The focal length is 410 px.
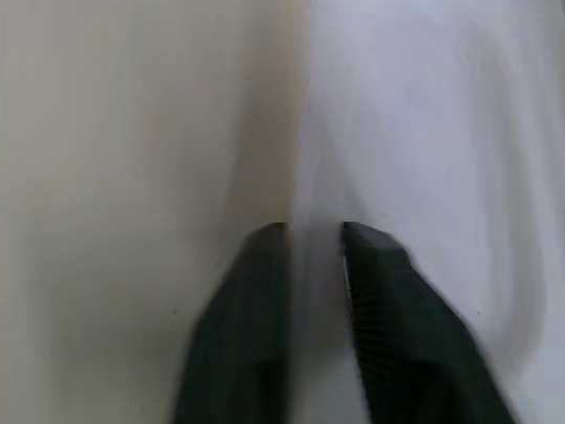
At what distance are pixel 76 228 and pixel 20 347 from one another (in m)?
0.03

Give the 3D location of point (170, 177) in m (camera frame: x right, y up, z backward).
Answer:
(-0.027, 0.009, -0.100)

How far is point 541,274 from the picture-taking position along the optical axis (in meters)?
0.12

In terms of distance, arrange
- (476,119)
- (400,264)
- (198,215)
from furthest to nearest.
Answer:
(476,119) > (198,215) > (400,264)

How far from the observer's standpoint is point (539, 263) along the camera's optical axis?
120 mm

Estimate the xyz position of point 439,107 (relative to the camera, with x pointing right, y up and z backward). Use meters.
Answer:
(0.048, 0.032, -0.125)

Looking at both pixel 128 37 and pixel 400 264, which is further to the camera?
pixel 128 37

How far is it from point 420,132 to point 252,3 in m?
0.06

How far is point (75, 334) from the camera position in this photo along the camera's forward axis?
86mm

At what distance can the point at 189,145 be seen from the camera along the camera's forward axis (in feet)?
0.34

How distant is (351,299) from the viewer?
0.285ft

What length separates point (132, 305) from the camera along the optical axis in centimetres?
9.0

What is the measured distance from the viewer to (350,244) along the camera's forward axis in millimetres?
85

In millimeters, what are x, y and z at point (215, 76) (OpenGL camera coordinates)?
(-18, 37, -112)

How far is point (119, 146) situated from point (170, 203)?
1.9 cm

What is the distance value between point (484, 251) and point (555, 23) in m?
0.11

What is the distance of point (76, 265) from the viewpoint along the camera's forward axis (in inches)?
3.54

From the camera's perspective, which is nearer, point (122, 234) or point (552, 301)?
point (122, 234)

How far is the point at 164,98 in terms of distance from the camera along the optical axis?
0.350 ft

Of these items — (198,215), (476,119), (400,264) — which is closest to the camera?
(400,264)

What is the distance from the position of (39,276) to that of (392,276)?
7.3 centimetres

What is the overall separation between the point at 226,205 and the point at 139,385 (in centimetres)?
4.3

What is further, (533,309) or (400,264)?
(533,309)
